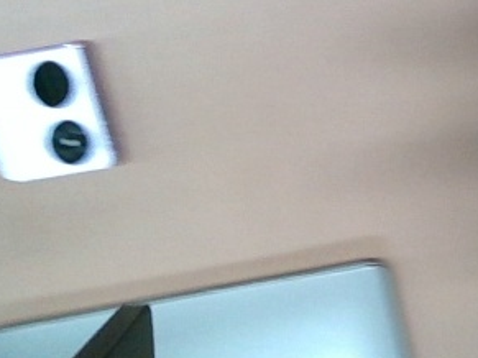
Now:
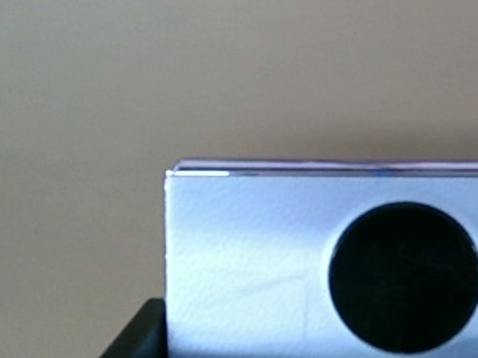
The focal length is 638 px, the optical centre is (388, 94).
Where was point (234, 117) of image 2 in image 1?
[92, 55]
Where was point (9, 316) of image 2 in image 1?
out of view
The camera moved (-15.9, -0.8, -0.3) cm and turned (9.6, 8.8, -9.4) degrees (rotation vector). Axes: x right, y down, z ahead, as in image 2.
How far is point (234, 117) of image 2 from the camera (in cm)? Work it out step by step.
In image 1: (92, 55)
Lens distortion: small
Corrected for the turn = (92, 55) rotated by (-9.6, -8.8, 9.4) degrees = (-33, 103)
Disparity in x = -33 − 234 = -267 px
Pixels from centre = -33 − 388 = -421 px
Depth = (focal length × move right − pixels from centre × move ahead) / disparity = (638 × (-15.9) − (-421) × (-0.3)) / (-267) = (-10144.2 − 126.3) / (-267) = -10270.5 / (-267) = 38.5 cm
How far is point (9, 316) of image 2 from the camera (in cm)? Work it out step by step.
In image 1: out of view, so can't triangulate
Estimated depth ≈ 37.9 cm
